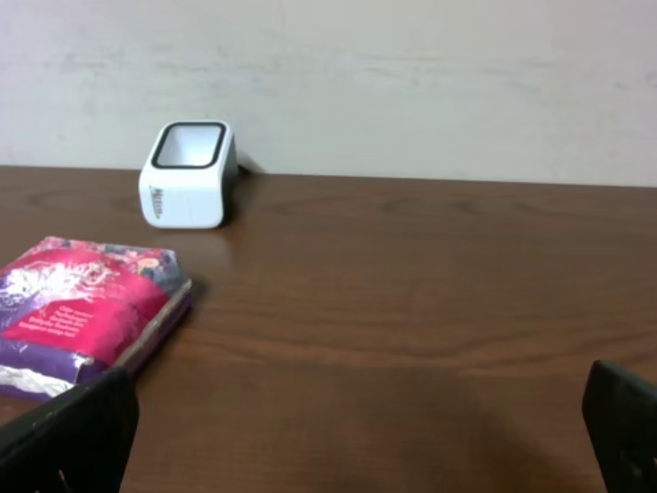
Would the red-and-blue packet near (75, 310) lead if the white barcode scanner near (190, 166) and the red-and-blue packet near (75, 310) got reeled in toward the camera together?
yes
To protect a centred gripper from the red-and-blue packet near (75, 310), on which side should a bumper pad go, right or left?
left
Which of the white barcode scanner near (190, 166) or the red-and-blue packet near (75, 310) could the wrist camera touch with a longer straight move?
the white barcode scanner
